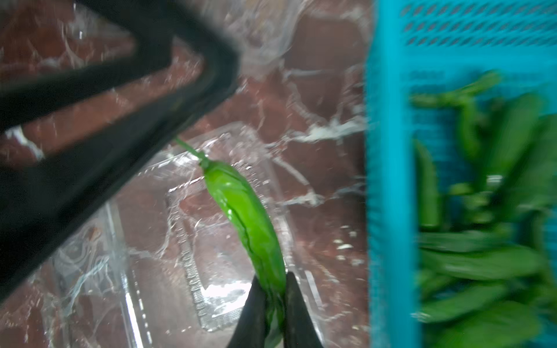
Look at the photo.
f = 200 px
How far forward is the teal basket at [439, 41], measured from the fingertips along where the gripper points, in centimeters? 18.4
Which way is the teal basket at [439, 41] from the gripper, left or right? right
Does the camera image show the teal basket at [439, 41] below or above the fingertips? above
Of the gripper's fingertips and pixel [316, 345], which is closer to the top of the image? the gripper's fingertips
